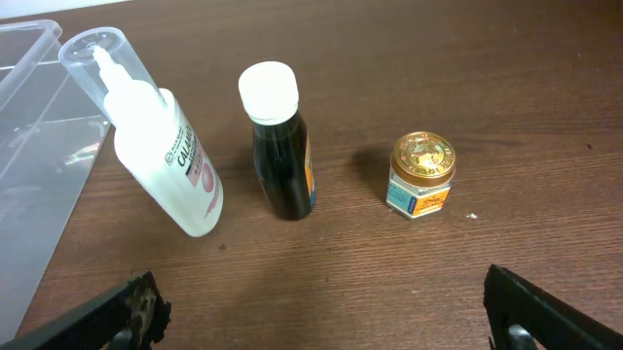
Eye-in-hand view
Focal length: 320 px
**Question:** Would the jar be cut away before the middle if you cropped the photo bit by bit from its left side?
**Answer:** No

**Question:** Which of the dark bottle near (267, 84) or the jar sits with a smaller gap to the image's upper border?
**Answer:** The dark bottle

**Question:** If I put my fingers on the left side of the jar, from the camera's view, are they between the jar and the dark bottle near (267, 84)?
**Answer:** Yes

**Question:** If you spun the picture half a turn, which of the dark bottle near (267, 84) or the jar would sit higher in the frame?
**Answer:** The jar

